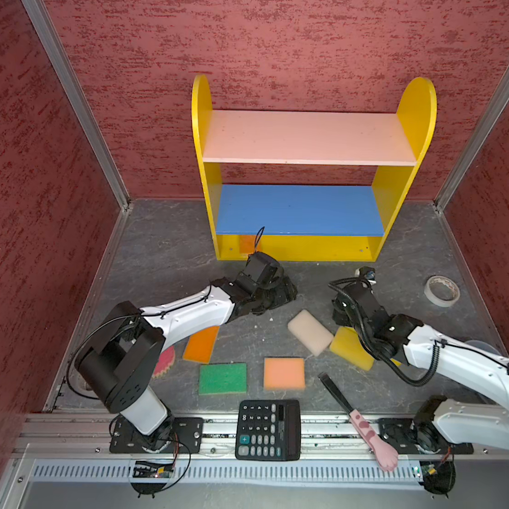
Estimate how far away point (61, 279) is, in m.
0.900
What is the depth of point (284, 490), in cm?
69.6
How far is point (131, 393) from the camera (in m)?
0.469
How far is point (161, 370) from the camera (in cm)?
83.2
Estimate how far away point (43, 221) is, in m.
0.826
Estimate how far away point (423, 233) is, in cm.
115.4
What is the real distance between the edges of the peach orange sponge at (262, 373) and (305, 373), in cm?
10.7
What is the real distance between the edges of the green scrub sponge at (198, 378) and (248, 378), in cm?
12.3
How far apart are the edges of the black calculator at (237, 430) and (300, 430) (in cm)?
14.3
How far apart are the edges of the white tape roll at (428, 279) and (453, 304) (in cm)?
9.4
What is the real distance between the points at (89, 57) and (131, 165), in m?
0.363
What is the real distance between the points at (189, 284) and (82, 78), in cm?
65.9
